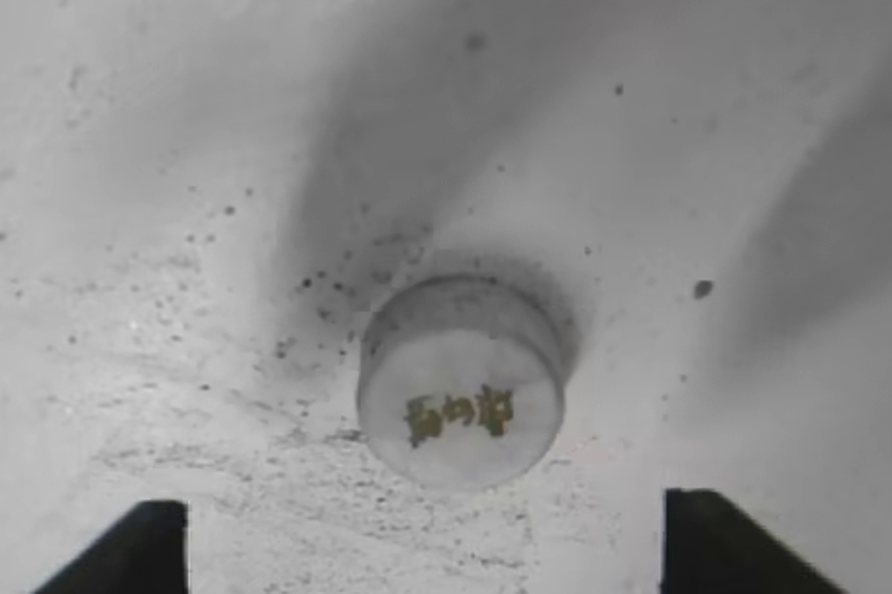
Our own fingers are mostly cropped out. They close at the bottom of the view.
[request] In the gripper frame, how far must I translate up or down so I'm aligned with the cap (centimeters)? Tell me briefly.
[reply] 1.9 centimeters up relative to the gripper axis.
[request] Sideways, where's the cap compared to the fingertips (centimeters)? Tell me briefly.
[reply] 0.5 centimeters right, more or less.
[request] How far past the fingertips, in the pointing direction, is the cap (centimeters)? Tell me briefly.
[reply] Around 1.6 centimeters to go.
